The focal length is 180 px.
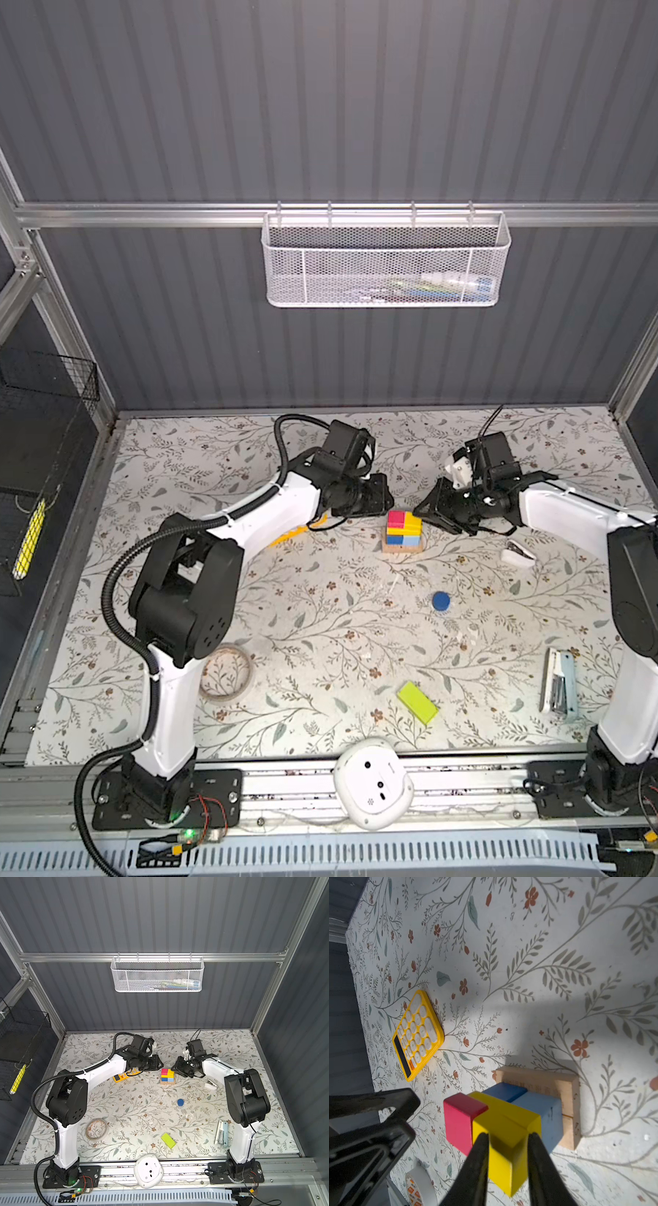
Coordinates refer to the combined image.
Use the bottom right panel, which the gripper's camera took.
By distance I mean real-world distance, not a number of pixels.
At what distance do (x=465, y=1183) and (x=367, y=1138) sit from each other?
0.209 ft

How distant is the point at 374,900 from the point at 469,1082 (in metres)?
0.38

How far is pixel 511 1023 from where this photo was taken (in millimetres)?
172

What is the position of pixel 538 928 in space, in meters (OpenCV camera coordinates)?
(0.035, -0.082, 0.138)

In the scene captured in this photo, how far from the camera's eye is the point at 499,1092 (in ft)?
0.50

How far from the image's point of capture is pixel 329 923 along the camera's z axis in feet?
1.85

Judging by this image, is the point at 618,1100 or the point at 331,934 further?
the point at 331,934

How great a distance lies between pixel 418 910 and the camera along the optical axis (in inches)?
10.06

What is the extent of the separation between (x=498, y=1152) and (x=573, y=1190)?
109 millimetres

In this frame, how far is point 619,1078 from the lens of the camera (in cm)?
11.5

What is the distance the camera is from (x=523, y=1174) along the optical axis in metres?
0.10

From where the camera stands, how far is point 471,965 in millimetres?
199

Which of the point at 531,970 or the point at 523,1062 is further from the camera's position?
the point at 523,1062

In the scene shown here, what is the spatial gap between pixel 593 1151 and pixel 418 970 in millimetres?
298

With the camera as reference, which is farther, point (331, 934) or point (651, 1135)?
point (331, 934)

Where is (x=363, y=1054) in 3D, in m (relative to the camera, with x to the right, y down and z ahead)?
(-0.421, 0.040, 0.643)

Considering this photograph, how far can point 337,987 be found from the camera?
1.961 feet
